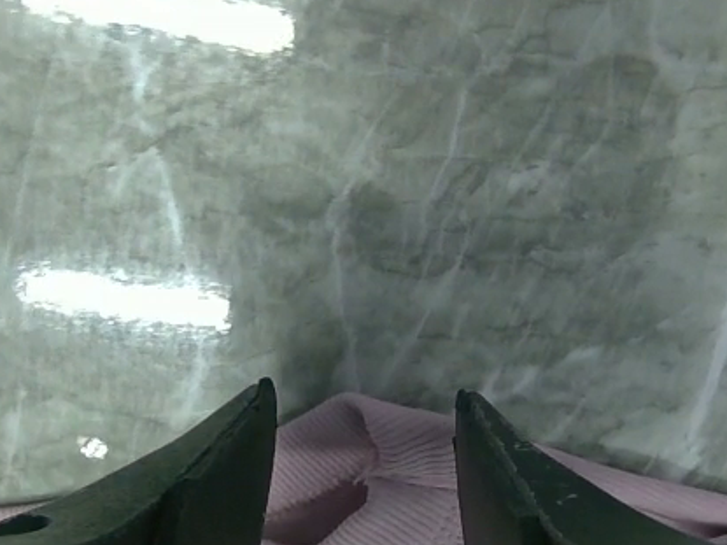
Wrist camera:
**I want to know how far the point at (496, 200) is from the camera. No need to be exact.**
15 cm.

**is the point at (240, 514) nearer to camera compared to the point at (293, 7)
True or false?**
True.

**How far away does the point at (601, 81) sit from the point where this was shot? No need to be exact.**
14 cm.

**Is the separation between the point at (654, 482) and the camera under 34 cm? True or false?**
True.

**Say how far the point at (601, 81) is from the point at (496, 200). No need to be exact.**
3 cm.

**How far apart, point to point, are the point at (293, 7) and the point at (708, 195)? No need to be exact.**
10 cm.

